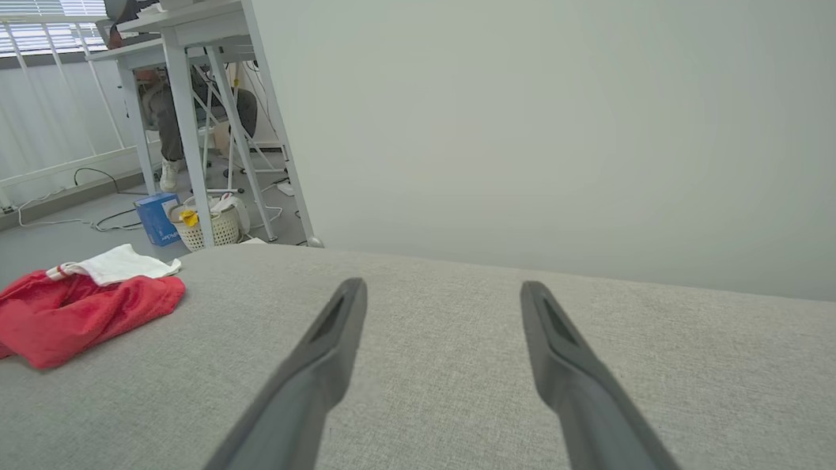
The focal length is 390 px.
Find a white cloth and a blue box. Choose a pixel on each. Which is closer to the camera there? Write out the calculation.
White cloth: pixel (119, 263), depth ≈ 46.3 cm
Blue box: pixel (155, 206), depth ≈ 149.5 cm
Depths: 46.3 < 149.5
Closer: white cloth
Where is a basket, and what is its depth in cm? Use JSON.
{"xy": [225, 222], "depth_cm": 141.7}
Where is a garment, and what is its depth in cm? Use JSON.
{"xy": [49, 317], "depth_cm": 33.6}
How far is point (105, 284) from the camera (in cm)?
41.1
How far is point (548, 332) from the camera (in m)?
0.089
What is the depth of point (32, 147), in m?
2.141
